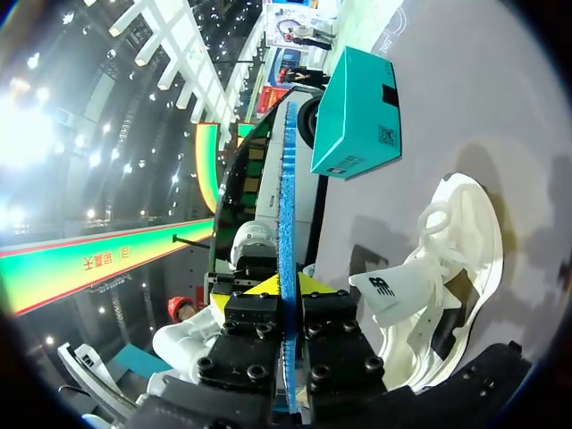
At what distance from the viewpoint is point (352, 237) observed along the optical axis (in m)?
0.563

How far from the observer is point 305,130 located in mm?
2682

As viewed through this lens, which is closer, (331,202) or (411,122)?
(411,122)

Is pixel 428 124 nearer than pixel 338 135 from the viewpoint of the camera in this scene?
Yes

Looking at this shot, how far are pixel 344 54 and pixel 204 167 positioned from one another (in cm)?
614.5

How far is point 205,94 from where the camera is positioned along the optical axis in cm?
575.9

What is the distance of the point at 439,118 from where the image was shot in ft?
0.728

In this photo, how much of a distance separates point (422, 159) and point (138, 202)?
619.4 cm

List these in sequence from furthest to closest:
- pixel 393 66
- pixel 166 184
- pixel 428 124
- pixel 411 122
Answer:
pixel 166 184, pixel 393 66, pixel 411 122, pixel 428 124

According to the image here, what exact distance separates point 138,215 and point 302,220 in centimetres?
498.3

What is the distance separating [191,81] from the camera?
5.086 metres

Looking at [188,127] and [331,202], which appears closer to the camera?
[331,202]

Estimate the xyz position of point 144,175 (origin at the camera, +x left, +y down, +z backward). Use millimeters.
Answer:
(4342, -892, -4371)

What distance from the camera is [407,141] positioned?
0.327m

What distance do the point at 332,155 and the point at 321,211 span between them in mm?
2274

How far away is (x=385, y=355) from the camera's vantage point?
0.158 metres

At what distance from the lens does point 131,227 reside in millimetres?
4081

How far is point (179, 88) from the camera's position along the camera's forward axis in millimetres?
4774

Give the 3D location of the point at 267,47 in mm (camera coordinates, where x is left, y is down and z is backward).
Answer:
(922, -6426, -5704)

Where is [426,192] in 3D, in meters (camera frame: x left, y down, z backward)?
(-0.231, -0.022, -0.261)

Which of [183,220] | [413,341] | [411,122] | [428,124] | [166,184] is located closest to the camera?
[413,341]

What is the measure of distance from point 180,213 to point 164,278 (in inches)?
96.67

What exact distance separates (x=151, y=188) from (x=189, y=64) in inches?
177.23
